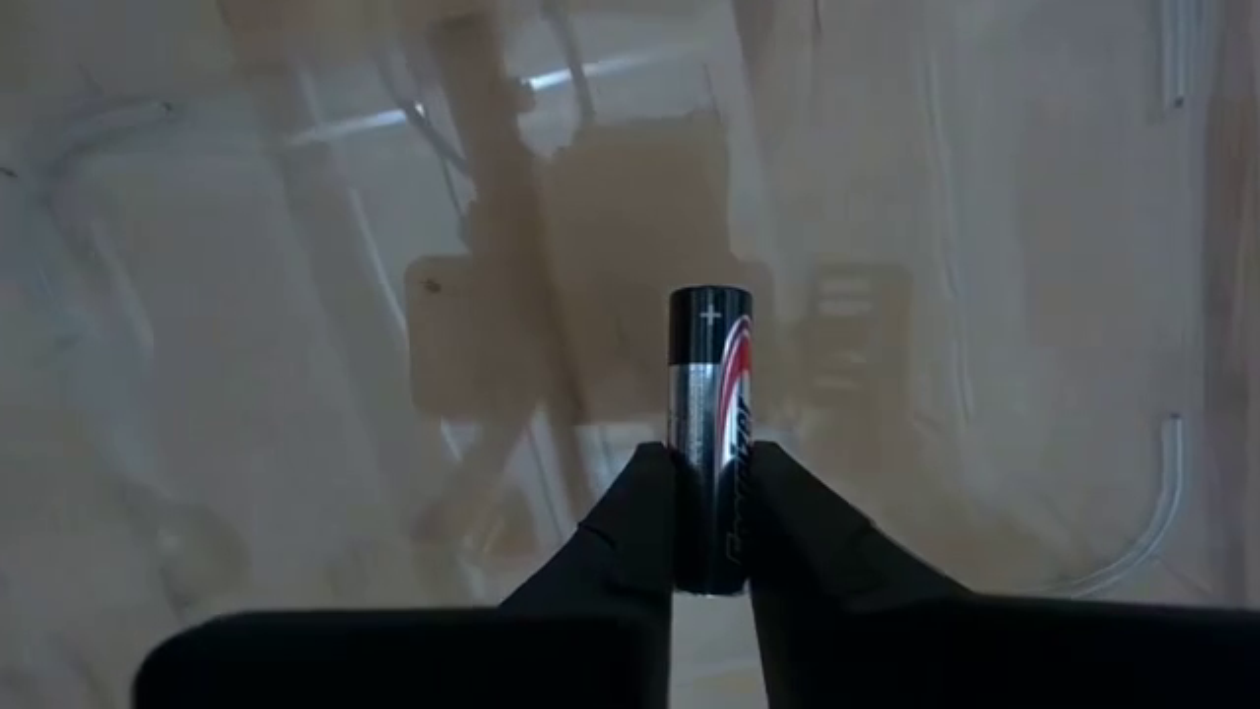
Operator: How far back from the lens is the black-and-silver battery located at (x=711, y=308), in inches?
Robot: about 3.8in
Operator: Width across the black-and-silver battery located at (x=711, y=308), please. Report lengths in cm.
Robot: about 1.2cm
